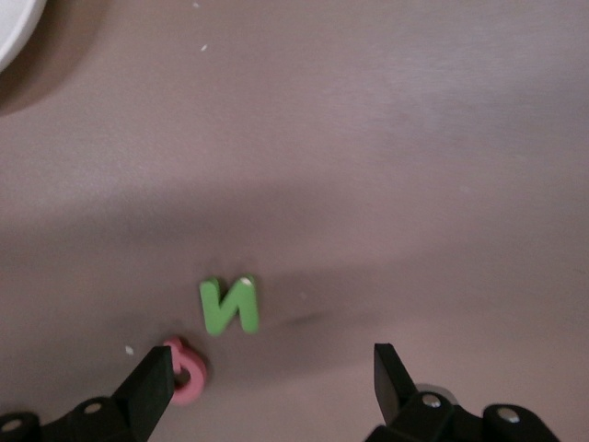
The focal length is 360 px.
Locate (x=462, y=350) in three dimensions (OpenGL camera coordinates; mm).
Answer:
(97, -75, -207)

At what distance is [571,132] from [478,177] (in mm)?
52

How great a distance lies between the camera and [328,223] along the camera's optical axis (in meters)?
0.195

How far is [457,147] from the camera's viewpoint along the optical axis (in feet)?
0.612

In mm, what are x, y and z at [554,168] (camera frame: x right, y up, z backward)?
(137, 29, -188)

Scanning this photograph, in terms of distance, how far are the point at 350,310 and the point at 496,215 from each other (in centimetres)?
9.6

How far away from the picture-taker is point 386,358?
0.434 ft

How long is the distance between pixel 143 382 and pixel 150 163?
0.114 meters

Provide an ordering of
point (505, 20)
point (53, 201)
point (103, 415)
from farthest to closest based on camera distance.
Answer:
point (53, 201), point (505, 20), point (103, 415)

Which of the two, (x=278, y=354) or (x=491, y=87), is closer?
(x=491, y=87)

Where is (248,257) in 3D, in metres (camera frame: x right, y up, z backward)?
(-0.027, -0.020, -0.200)

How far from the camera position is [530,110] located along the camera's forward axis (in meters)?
0.182

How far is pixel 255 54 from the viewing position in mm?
180

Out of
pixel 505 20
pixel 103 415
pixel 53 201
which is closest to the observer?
pixel 103 415

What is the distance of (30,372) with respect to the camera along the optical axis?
0.709ft

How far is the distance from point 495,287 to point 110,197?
0.724ft

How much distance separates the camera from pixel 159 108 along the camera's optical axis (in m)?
0.186

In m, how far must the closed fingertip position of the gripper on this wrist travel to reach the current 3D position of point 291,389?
0.065

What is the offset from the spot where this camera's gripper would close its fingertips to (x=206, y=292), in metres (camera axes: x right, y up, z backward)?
(-0.039, 0.021, -0.032)

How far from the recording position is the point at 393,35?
0.177m

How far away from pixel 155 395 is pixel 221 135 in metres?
0.124

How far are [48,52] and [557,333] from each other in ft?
1.044

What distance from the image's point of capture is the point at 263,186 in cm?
19.2

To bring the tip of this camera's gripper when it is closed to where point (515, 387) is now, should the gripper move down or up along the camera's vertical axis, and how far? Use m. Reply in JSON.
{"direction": "down", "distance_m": 0.039}

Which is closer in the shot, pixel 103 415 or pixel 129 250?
pixel 103 415

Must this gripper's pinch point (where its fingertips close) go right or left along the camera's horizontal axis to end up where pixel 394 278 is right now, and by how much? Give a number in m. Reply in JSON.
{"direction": "right", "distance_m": 0.066}
